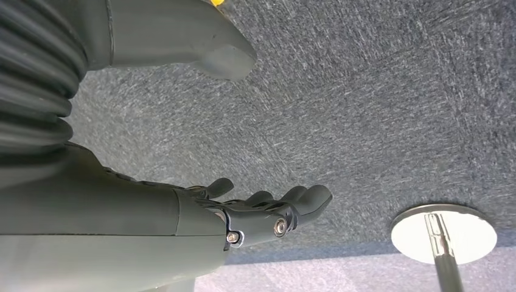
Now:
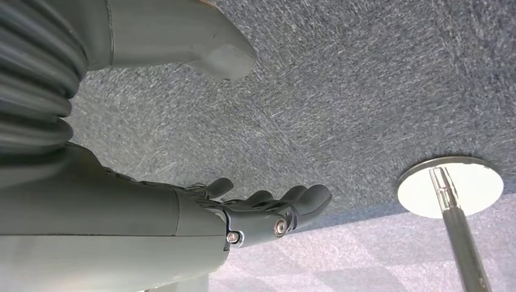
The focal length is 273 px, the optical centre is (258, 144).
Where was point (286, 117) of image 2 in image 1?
[288, 147]
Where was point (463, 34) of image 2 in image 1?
[465, 91]
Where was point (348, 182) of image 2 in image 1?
[343, 217]
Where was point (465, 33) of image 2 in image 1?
[467, 91]
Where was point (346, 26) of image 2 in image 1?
[355, 70]
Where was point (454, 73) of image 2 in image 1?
[454, 125]
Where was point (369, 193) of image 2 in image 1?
[362, 230]
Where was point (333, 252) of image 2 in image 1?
[320, 285]
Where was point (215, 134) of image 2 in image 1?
[215, 156]
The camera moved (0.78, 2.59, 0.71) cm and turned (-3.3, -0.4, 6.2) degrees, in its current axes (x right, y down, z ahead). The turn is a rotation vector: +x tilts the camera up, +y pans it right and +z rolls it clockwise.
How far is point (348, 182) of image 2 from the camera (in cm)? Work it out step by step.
Match in image 1: (343, 217)
Lens distortion: small
With the camera's turn undone = (343, 217) rotated by (3.3, 0.4, -6.2) degrees = (350, 191)
Shift in y = 191 − 182 = 9 px, too small to triangulate
Depth by eye ≈ 70.7 cm
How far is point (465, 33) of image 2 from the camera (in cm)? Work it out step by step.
Match in image 1: (467, 91)
Lens distortion: small
With the camera's turn undone = (467, 91) rotated by (3.3, 0.4, -6.2) degrees = (465, 51)
Shift in y = 51 − 33 = 18 px
Pixels from centre = 51 − 144 = -93 px
Depth = (focal length × move down − pixels from centre × move ahead) / shift = (273 × 2.59 − (-93) × 0.71) / 18 = (707.07 − (-66.03)) / 18 = 773.1 / 18 = 43.0 cm
